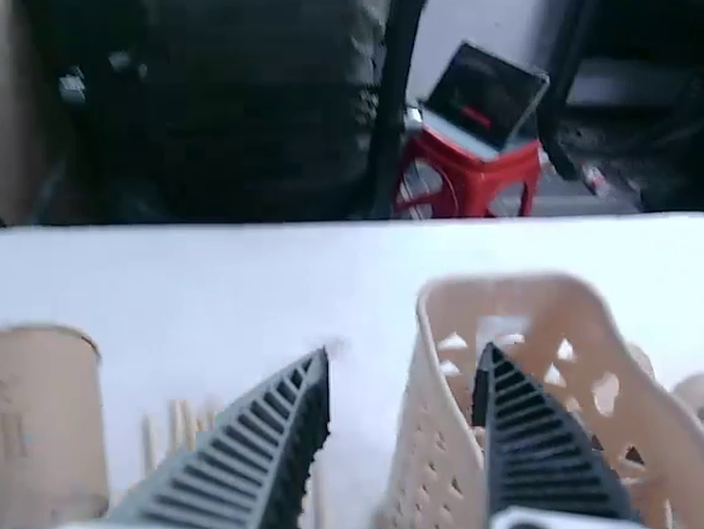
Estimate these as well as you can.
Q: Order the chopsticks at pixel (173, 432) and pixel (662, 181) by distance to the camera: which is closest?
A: the chopsticks at pixel (173, 432)
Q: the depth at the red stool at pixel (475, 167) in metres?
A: 1.22 meters
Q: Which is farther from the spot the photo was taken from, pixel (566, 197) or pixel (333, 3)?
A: pixel (566, 197)
